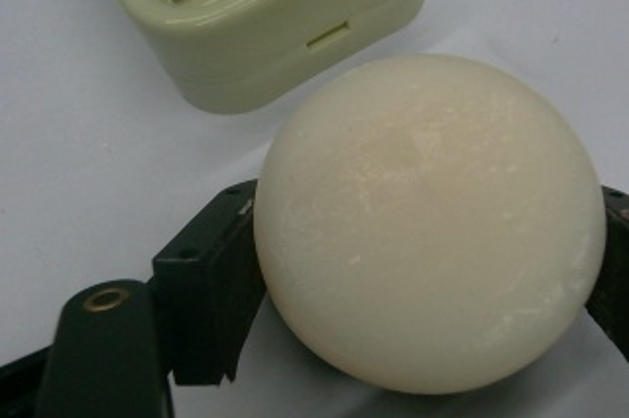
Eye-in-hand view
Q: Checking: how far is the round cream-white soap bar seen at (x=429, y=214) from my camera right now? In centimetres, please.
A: 6.9 cm.
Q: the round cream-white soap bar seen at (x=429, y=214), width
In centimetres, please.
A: 6.0 cm.
